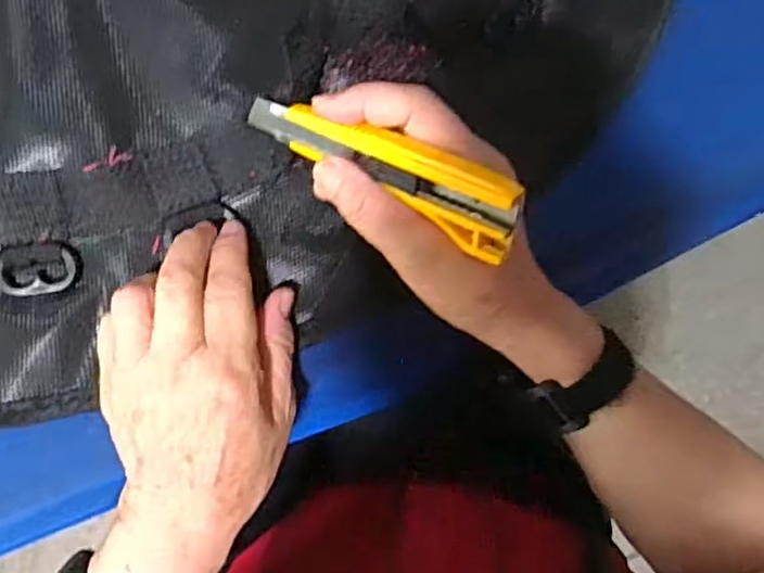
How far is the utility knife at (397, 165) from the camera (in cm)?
32.8
